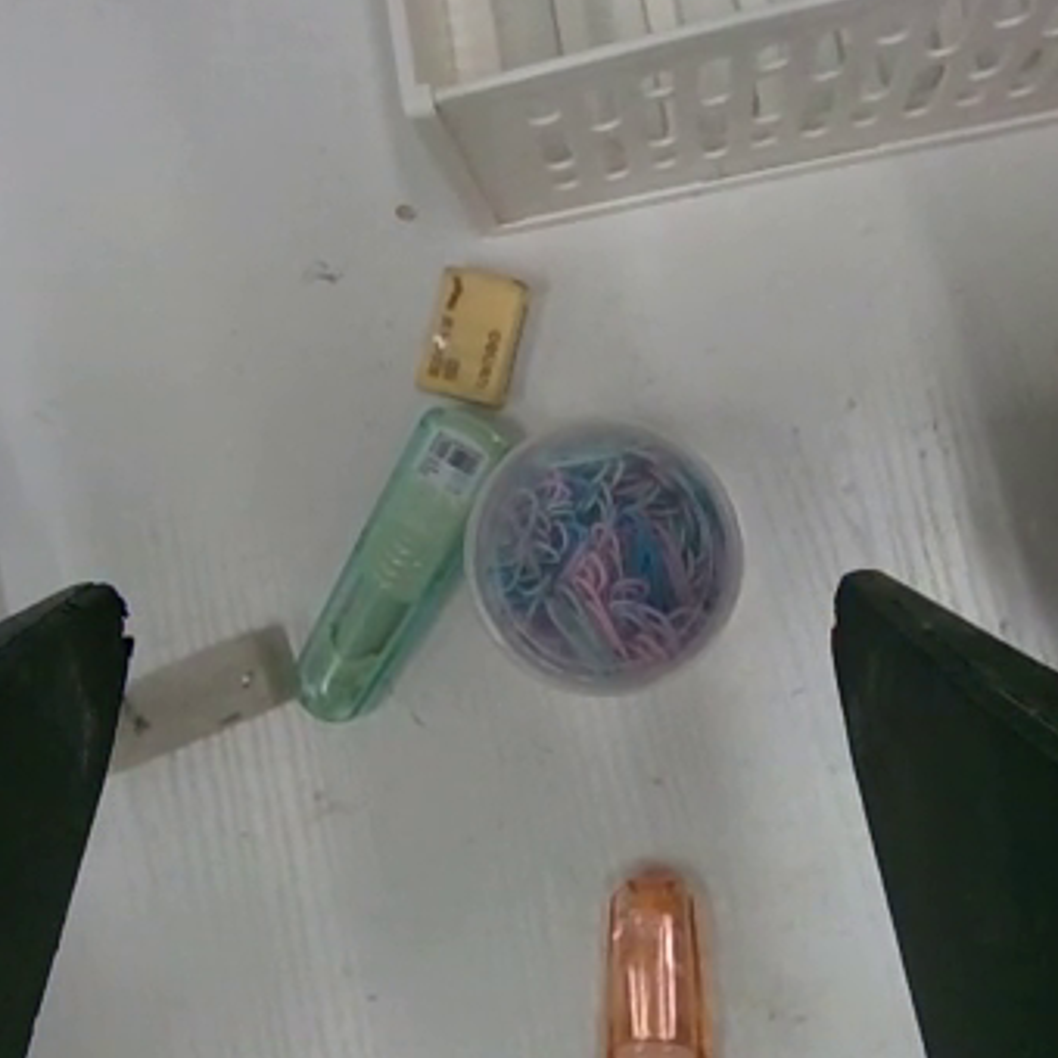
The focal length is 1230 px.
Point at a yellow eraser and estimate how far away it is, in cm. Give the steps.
Pixel: (483, 309)
Edges: (459, 395), (490, 272)
Apparent size = √((490 − 459)² + (395 − 272)²) = 127 px
Actual size ≈ 3.2 cm
Depth = focal length × actual size ÷ apparent size = 1230 × 3.2 ÷ 127 = 31.0 cm
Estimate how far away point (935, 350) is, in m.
0.305
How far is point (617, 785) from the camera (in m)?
0.306
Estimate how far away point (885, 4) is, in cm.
23.5
